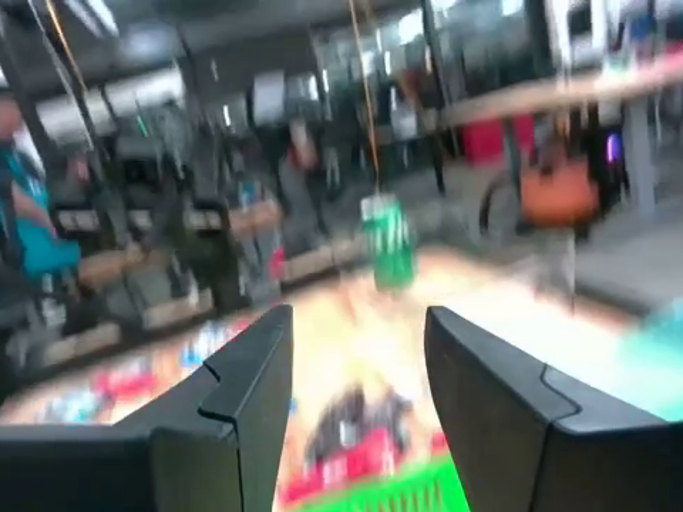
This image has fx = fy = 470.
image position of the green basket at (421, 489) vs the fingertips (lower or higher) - lower
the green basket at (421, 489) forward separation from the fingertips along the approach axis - 10.5cm
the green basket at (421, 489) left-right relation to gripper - right
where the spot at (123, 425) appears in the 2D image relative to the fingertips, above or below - below
